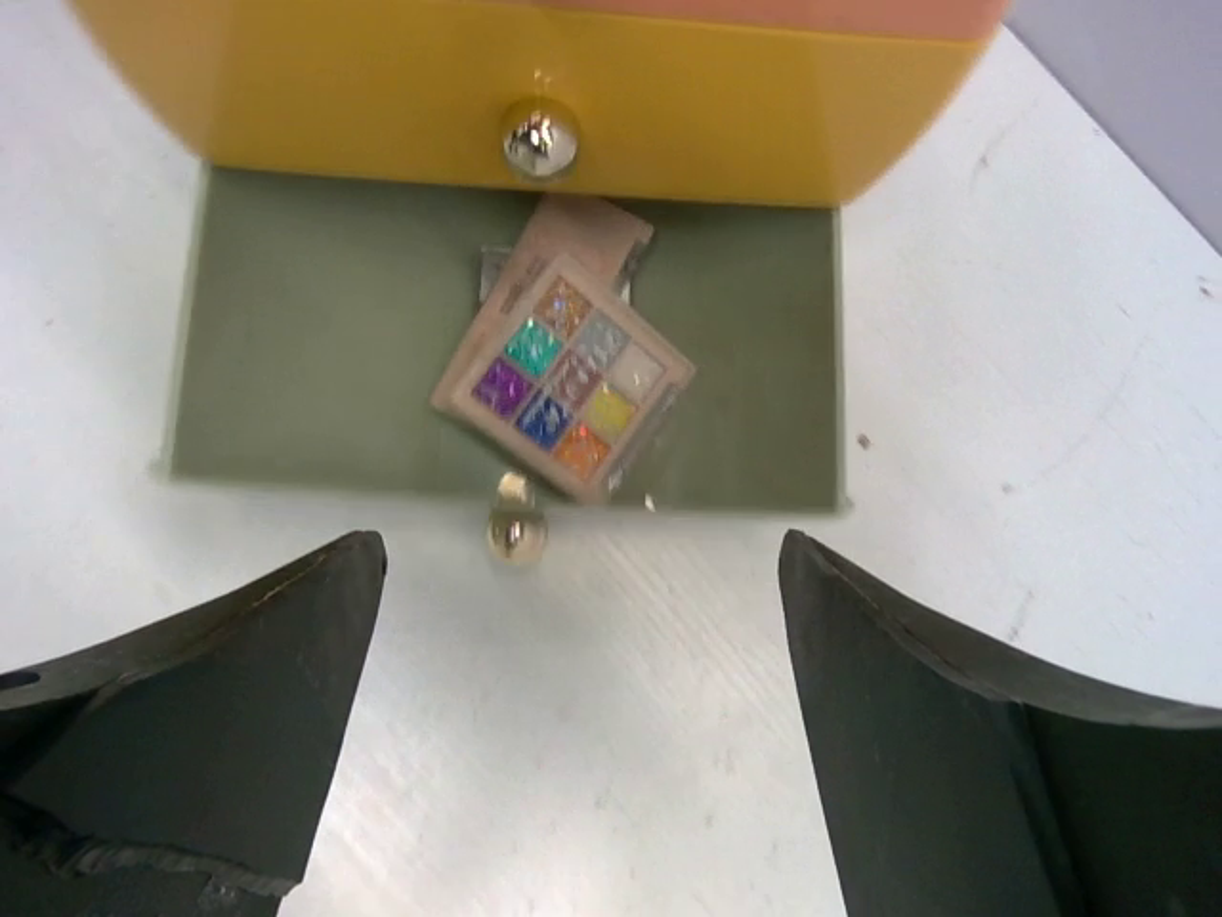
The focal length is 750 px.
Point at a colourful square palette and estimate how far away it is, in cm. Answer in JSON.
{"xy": [575, 383], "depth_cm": 28.5}
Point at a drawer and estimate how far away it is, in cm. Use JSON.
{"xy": [396, 90], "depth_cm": 19.2}
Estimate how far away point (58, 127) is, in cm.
32.5
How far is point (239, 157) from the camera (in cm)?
22.4
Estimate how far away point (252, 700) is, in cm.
9.7
